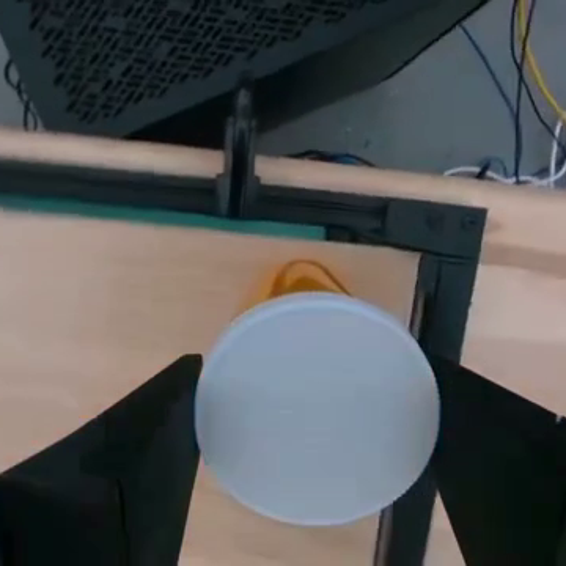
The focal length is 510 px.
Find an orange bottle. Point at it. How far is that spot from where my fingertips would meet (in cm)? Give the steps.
Where the fingertips would meet: pixel (306, 371), depth ≈ 10.9 cm
Orange bottle: pixel (313, 404), depth ≈ 9.0 cm
Forward = object depth - fingertip depth = 9.0 - 10.9 = -1.9 cm
Right of the fingertips ≈ -0.1 cm
Down from the fingertips ≈ 0.3 cm
Total distance = √(forward² + right² + down²) = √((-1.9)² + (-0.1)² + 0.3²) = 1.9 cm
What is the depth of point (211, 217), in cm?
16.8
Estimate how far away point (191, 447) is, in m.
0.090
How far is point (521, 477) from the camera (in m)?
0.068
